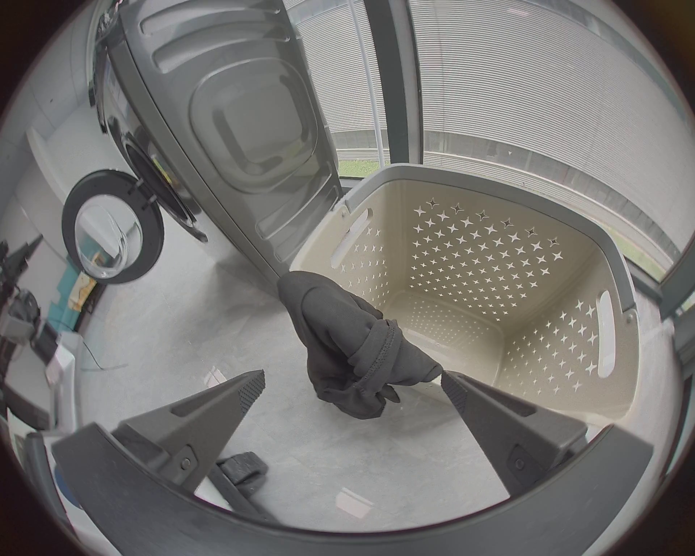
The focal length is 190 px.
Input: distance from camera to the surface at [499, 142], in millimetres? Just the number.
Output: 403
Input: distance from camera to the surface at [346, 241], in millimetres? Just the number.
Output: 252
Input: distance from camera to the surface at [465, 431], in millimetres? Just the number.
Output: 291
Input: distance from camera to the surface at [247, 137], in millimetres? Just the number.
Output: 267
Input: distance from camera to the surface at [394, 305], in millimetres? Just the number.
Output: 490
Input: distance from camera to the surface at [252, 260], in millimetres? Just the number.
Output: 378
